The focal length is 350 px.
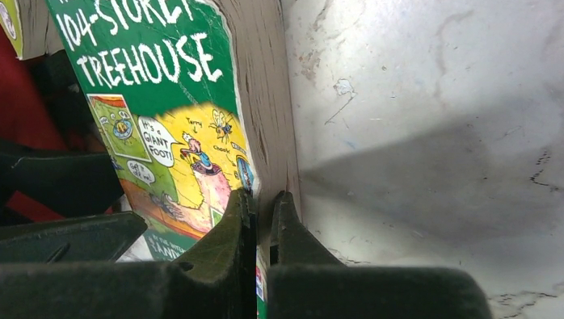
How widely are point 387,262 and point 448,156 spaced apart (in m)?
0.058

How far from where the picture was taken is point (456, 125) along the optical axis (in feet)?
0.319

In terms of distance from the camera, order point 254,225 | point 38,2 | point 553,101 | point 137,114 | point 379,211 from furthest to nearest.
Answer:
point 38,2
point 137,114
point 379,211
point 254,225
point 553,101

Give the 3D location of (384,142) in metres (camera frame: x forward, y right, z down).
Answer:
(0.115, 0.034, -0.006)

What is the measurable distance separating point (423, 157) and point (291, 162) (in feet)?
0.170

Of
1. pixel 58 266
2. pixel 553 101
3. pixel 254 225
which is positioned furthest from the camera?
pixel 254 225

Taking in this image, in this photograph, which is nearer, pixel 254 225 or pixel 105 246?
pixel 254 225

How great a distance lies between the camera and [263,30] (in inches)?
4.42

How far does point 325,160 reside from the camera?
13.6 centimetres

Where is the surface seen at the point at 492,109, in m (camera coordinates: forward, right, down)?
(0.089, 0.054, -0.013)

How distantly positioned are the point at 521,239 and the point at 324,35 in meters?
0.084

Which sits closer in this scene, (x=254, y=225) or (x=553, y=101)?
(x=553, y=101)

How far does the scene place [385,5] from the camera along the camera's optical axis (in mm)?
94

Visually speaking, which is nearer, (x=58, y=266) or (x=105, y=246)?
(x=58, y=266)

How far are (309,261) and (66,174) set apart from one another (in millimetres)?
210

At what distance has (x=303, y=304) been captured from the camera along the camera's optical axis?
31mm

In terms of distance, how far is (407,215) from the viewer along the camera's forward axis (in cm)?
12.4

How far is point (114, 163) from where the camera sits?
209 millimetres

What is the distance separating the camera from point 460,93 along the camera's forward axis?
0.092 m

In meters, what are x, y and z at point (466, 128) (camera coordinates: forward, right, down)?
(0.096, 0.051, -0.009)

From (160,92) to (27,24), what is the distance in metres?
0.127

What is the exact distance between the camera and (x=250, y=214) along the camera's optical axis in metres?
0.112

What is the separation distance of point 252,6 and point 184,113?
5.2cm
